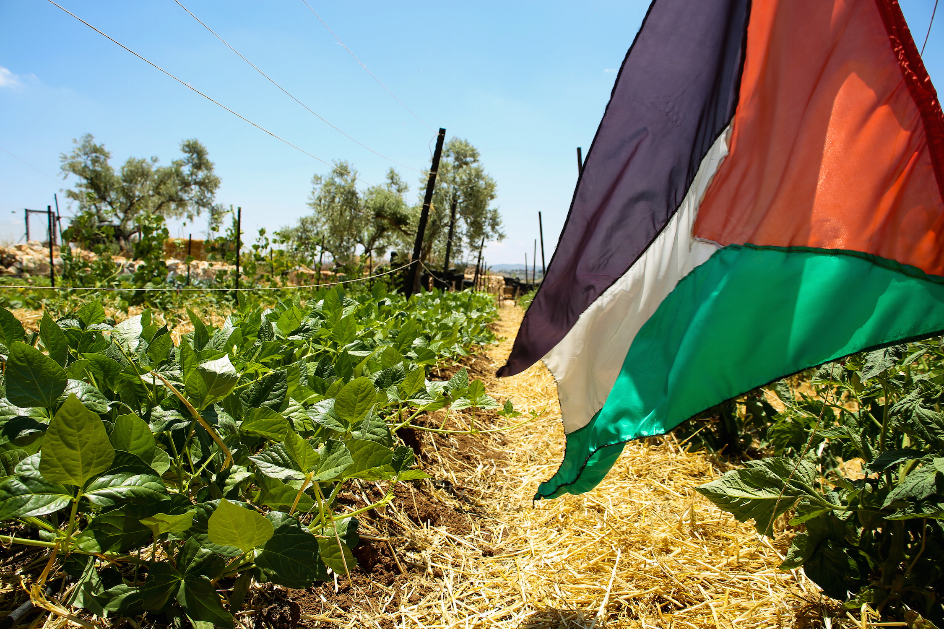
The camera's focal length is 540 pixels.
[request] Please give distance of the wooden post located at (424,220) from the green leaf located at (762,489).
[reply] 357.3 cm
[request] I want to know how far the spot at pixel (675,113) is from the spot at pixel (701,43).
[reply] 10.6 cm
[request] 42 cm — is the green leaf located at (762,489) closer than that to the camera? Write 1 for yes and 0 for no.
[reply] 0
[request] Verify: the spot at pixel (675,113) has smaller depth from the camera than the wooden post located at (424,220). Write 1 for yes and 0 for no.
[reply] 1
[request] How far into the scene is the spot at pixel (662,267), counting from the camera?
[reply] 83.4 cm
